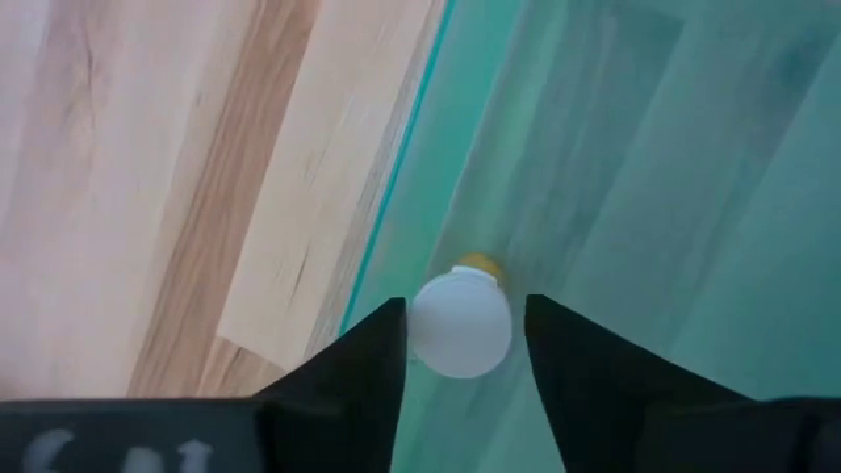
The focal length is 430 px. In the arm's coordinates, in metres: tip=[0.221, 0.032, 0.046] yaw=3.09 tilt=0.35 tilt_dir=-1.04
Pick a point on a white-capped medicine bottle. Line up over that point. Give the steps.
White-capped medicine bottle: pixel (459, 319)
Spot straight below the gripper: (465, 312)
Error right in the picture ≈ -0.002 m
Error up in the picture ≈ -0.002 m
Picture right, in the arm's axes = (cos(yaw), sin(yaw)) = (cos(3.09), sin(3.09)) = (-0.999, 0.052)
Picture up, in the arm's axes = (-sin(yaw), cos(yaw)) = (-0.052, -0.999)
Move = error right * picture right + error up * picture up = -0.002 * (-0.999, 0.052) + (-0.002) * (-0.052, -0.999) = (0.002, 0.002) m
Target = tip + move = (0.221, 0.032) + (0.002, 0.002) = (0.223, 0.034) m
Distance to move = sqrt(0.002^2 + 0.002^2) = 0.003 m
Lined up before moving (within 0.02 m)? 0.003 < 0.02, so yes
